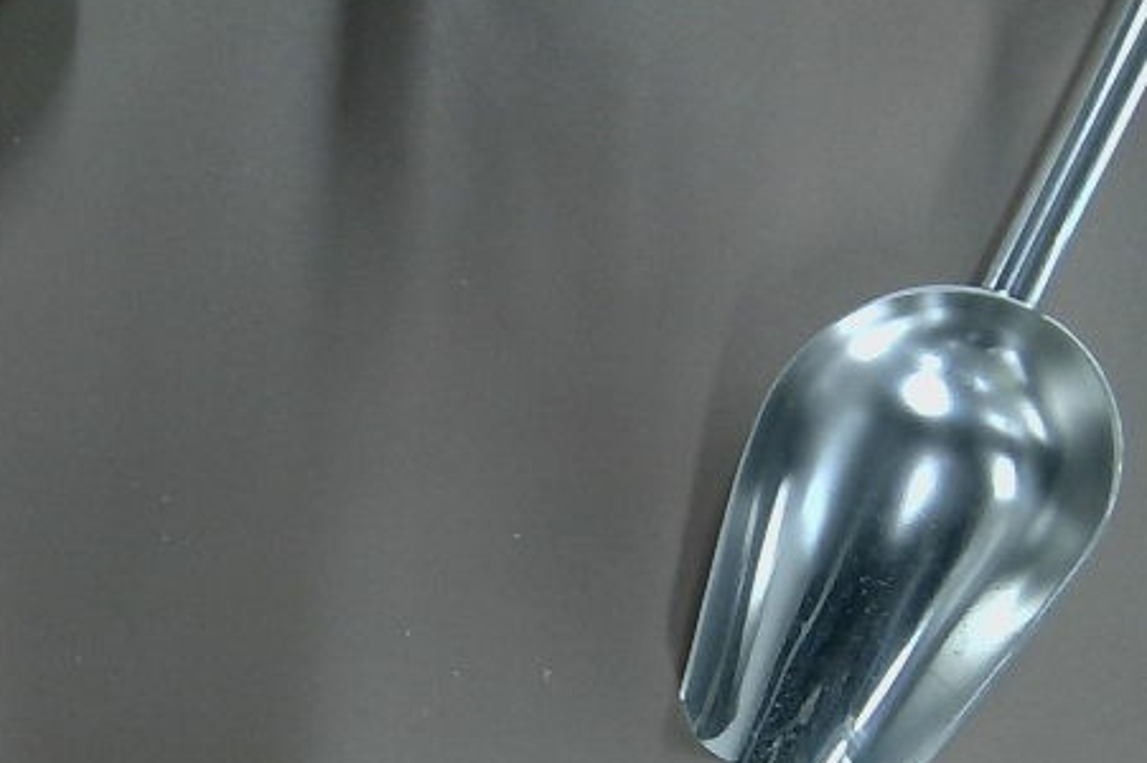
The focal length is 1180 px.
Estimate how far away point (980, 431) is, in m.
0.323
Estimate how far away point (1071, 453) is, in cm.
32.5
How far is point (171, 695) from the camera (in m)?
0.349
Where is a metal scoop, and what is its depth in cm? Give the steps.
Location: (901, 558)
Opposite edges: (870, 300), (1120, 480)
Size in the image = sqrt((1120 - 870)^2 + (480 - 300)^2) = 308 px
Physical size ≈ 8.6 cm
Depth = focal length * physical size / size in the image = 1180 * 8.6 / 308 = 32.9 cm
